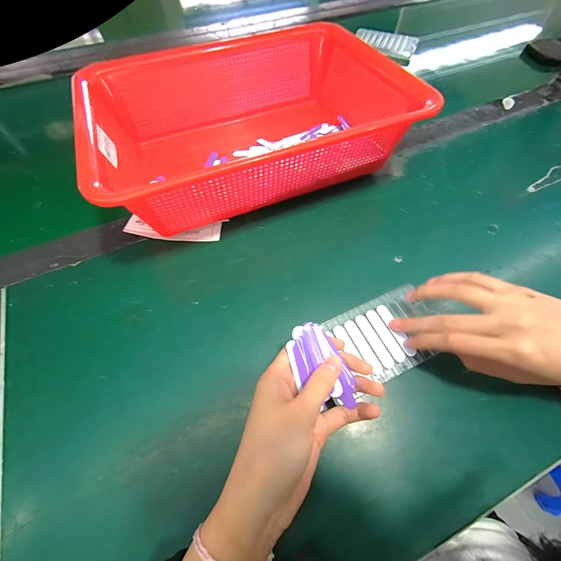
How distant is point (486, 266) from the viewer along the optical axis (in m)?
0.301

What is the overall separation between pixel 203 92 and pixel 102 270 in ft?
1.051

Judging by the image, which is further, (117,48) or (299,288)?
(117,48)

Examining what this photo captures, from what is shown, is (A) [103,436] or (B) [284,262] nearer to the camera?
(A) [103,436]

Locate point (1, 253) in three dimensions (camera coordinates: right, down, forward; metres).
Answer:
(-0.322, -0.031, 0.310)

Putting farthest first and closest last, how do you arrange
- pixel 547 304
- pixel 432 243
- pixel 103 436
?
pixel 432 243 > pixel 103 436 > pixel 547 304

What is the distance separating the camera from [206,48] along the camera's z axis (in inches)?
15.52

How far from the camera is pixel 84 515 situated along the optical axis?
0.640 feet

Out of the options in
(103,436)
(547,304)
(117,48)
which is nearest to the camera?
(547,304)

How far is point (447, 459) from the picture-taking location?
0.211 meters

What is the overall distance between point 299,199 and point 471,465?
308 mm

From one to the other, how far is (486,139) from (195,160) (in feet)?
1.441

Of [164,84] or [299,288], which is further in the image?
[164,84]

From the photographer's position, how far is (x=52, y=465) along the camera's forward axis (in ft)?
0.679

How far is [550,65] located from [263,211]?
2.266 feet

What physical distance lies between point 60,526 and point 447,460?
29.0 centimetres

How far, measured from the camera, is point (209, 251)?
0.299 m

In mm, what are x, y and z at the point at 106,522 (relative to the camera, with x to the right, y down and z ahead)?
(-125, 174, 194)

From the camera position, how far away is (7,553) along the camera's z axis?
0.189m

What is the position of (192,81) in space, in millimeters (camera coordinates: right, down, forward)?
(-133, -301, 406)

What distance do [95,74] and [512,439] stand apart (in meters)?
0.571

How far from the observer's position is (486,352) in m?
0.189

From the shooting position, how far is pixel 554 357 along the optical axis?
177 millimetres
